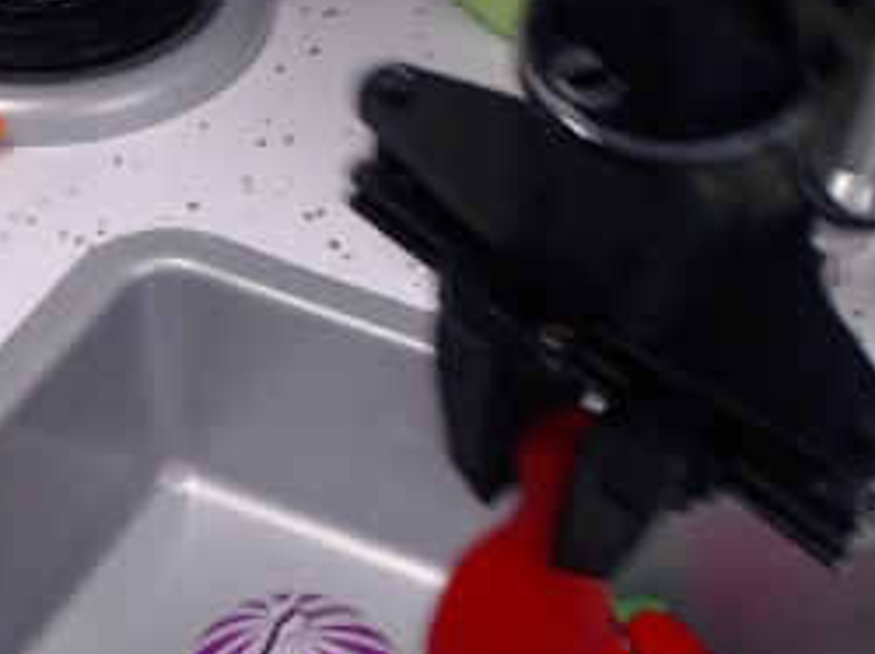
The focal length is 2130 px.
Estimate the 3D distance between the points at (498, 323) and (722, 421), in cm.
3.8
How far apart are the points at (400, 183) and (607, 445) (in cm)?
5.7
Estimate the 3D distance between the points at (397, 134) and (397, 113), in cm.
0.4
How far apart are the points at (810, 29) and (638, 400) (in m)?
0.08
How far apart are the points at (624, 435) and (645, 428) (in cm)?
0.4
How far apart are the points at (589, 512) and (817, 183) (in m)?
0.06
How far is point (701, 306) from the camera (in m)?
0.31
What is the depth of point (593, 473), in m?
0.34
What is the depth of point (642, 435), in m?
0.32
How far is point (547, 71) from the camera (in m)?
0.28
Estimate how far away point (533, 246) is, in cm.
31.3
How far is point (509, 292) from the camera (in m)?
0.34
